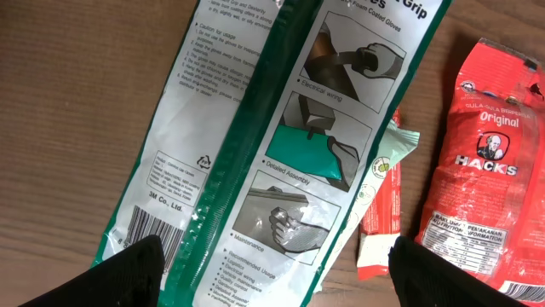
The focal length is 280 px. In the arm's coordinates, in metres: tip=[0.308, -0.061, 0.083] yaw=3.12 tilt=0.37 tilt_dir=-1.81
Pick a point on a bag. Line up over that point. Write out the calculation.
Bag: at (249, 220)
Spot straight below the gripper: (264, 206)
Offset right in the image ≈ -0.008 m
Offset up in the image ≈ -0.008 m
Image right, in the arm's axes = (cos(yaw), sin(yaw)) = (cos(3.12), sin(3.12)) = (-1.000, 0.022)
Image up, in the arm's axes = (-sin(yaw), cos(yaw)) = (-0.022, -1.000)
Move = offset right * image right + offset up * image up = -0.008 * (-1.000, 0.022) + (-0.008) * (-0.022, -1.000) = (0.008, 0.008) m
Target = tip + move = (0.308, -0.061) + (0.008, 0.008) = (0.316, -0.053) m
Length of the move = sqrt(0.008^2 + 0.008^2) = 0.011 m
Lined up already (within 0.02 m)? 0.011 < 0.02, so yes
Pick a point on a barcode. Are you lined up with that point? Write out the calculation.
Barcode: at (146, 225)
Spot straight below the gripper: (264, 206)
Offset right in the image ≈ -0.069 m
Offset up in the image ≈ -0.015 m
Image right, in the arm's axes = (cos(yaw), sin(yaw)) = (cos(3.12), sin(3.12)) = (-1.000, 0.022)
Image up, in the arm's axes = (-sin(yaw), cos(yaw)) = (-0.022, -1.000)
Move = offset right * image right + offset up * image up = -0.069 * (-1.000, 0.022) + (-0.015) * (-0.022, -1.000) = (0.069, 0.013) m
Target = tip + move = (0.308, -0.061) + (0.069, 0.013) = (0.377, -0.048) m
Length of the move = sqrt(0.069^2 + 0.013^2) = 0.070 m
Lined up (within 0.02 m)? 0.070 >= 0.02, so no
